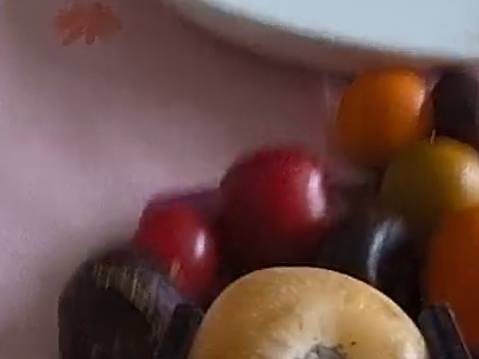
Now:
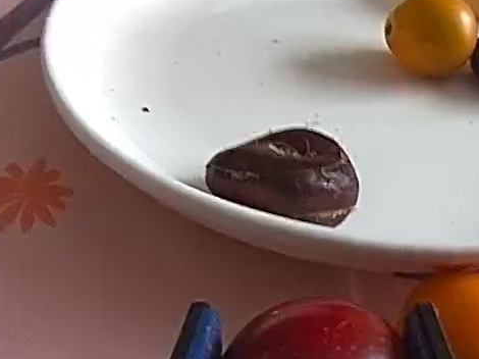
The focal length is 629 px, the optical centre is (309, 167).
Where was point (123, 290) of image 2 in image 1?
[160, 84]
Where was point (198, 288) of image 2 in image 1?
[215, 85]
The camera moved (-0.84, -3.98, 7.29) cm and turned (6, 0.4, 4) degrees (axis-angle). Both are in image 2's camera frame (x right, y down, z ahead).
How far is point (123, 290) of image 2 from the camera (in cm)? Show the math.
In image 1: (160, 84)
Lens distortion: too large to triangulate
Depth: about 17.8 cm
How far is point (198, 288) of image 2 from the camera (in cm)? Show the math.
In image 1: (215, 85)
Lens distortion: small
Corrected for the turn = (215, 85) rotated by (-6, -0.4, -4) degrees = (208, 158)
Parallax in y = 158 - 288 = -130 px
Pixels from centre = 158 - 167 = -9 px
Depth = (focal length * move down - pixels from centre * move ahead) / parallax = (629 * (-3.98) - (-9) * 7.29) / (-130) = (-2503.42 - (-65.61)) / (-130) = -2437.81 / (-130) = 18.8 cm
